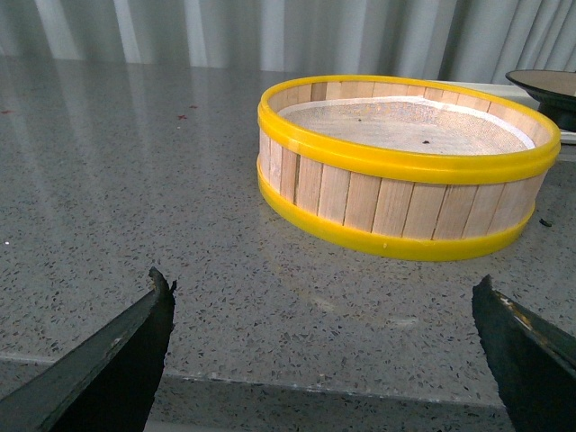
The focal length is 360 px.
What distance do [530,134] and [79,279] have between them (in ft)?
1.078

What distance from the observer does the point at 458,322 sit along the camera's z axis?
0.589 ft

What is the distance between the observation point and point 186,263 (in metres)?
0.210

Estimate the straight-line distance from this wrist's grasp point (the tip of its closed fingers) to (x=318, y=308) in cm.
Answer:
8.6

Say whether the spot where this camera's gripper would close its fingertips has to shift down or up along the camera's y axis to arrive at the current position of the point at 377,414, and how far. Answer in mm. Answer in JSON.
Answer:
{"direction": "down", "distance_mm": 59}

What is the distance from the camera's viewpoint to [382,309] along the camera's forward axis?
0.186 metres

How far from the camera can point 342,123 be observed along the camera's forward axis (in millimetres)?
357

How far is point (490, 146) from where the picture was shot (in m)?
0.311

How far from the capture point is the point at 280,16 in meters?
0.684

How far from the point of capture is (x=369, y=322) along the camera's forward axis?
17.8cm

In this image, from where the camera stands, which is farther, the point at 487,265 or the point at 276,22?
the point at 276,22

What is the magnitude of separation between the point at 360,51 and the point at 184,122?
43.7 cm

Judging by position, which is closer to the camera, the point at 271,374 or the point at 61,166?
the point at 271,374

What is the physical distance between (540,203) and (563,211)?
1.7cm

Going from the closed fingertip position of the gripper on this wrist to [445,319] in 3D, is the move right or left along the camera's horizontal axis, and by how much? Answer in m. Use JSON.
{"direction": "right", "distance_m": 0.071}

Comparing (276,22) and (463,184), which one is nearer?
(463,184)

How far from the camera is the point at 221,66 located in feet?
2.438

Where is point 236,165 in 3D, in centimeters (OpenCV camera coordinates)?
(-4.7, -5.2, 33.1)

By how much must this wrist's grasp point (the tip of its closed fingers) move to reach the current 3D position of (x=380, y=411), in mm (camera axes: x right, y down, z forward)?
(30, 58, 47)

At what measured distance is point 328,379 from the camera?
5.95 inches

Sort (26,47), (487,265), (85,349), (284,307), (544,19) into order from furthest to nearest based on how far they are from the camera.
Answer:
(26,47), (544,19), (487,265), (284,307), (85,349)

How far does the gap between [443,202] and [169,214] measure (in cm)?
17.9

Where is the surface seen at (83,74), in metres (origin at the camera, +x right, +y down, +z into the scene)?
(-0.375, -0.270, 0.653)

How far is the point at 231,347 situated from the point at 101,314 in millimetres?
68

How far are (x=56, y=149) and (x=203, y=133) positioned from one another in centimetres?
14.4

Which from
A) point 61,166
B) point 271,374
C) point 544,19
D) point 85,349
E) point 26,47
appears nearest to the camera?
point 85,349

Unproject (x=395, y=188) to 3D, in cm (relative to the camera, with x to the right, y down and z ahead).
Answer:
(5.9, -1.8, 19.7)
